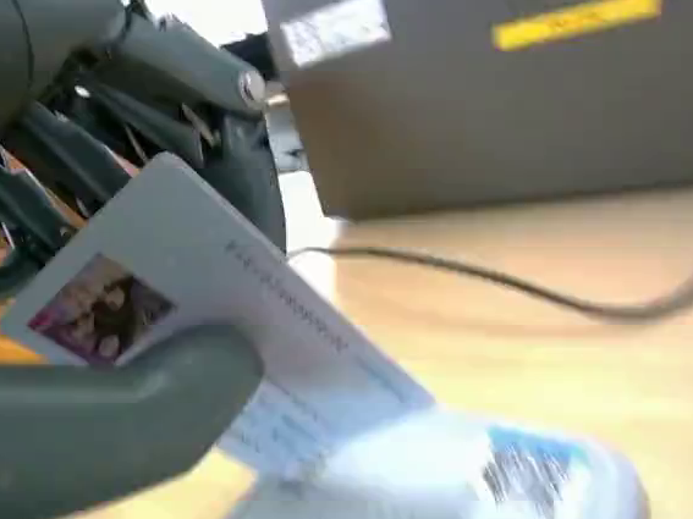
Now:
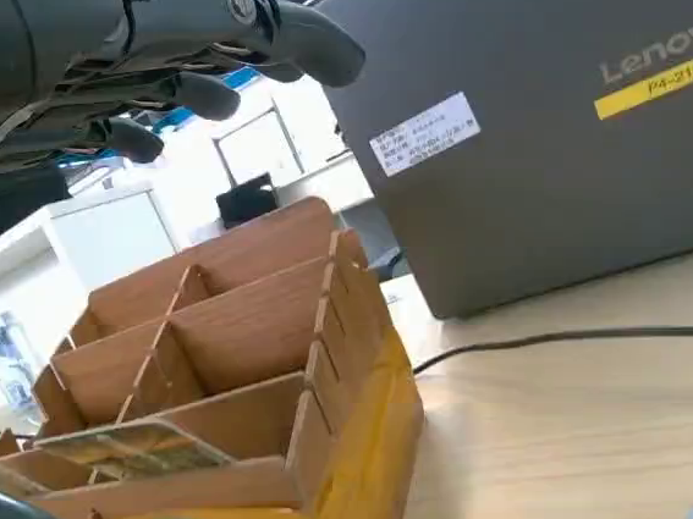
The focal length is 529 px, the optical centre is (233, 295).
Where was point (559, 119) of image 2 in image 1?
[463, 40]
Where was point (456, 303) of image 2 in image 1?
[348, 204]
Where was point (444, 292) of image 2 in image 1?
[338, 192]
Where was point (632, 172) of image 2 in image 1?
[516, 111]
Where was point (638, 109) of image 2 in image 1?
[536, 46]
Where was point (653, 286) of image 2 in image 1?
[504, 224]
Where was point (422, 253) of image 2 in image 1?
[320, 153]
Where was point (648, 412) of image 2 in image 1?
[422, 330]
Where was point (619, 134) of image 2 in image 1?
[513, 69]
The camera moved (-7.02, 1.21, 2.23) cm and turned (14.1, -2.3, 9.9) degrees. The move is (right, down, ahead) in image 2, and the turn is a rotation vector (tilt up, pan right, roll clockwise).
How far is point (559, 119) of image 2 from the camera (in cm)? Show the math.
In image 1: (463, 40)
Lens distortion: small
Corrected for the turn = (463, 40) rotated by (-14.1, 2.3, -9.9) degrees = (433, 149)
Shift in x = 433 - 559 = -126 px
Pixels from centre = 433 - 233 = 200 px
Depth = (focal length · move right - pixels from centre · move ahead) / shift = (529 · (-7.02) - 200 · 2.23) / (-126) = (-3713.58 - 446) / (-126) = -4159.58 / (-126) = 33.0 cm
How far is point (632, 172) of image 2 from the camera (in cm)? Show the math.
In image 1: (516, 111)
Lens distortion: small
Corrected for the turn = (516, 111) rotated by (-14.1, 2.3, -9.9) degrees = (501, 200)
Shift in x = 501 - 632 = -131 px
Pixels from centre = 501 - 233 = 268 px
Depth = (focal length · move right - pixels from centre · move ahead) / shift = (529 · (-7.02) - 268 · 2.23) / (-131) = (-3713.58 - 597.64) / (-131) = -4311.22 / (-131) = 32.9 cm
